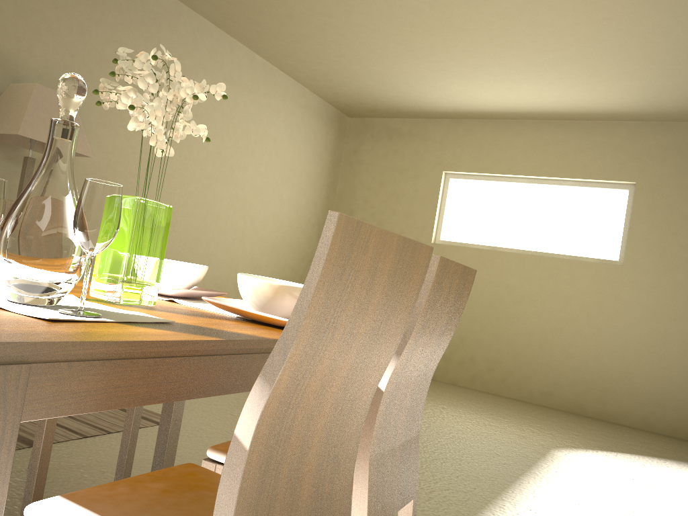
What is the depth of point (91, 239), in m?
0.997
